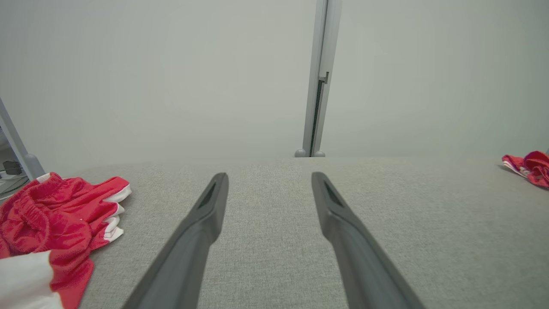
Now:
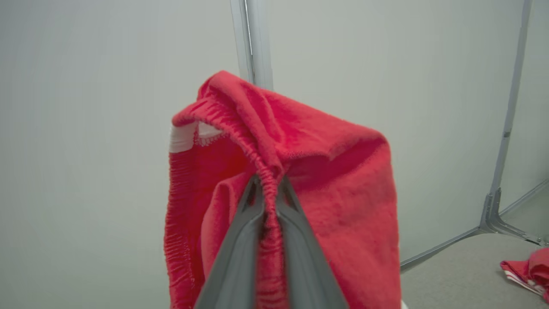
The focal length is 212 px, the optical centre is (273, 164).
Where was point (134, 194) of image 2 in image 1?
[223, 53]
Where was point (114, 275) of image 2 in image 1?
[199, 113]
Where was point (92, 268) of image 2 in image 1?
[187, 104]
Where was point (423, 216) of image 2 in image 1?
[455, 152]
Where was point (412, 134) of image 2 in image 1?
[469, 61]
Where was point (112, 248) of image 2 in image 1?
[202, 92]
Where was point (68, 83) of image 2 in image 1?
out of view
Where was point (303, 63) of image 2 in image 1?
out of view
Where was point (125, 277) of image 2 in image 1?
[206, 118]
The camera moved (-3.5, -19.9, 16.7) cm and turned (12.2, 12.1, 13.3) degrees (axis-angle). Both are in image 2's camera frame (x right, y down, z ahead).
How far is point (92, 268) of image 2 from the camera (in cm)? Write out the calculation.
In image 1: (187, 104)
Lens distortion: too large to triangulate
Depth by eye ≈ 44.3 cm
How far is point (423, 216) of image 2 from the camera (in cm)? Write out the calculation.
In image 1: (455, 152)
Lens distortion: too large to triangulate
Depth by eye ≈ 76.8 cm
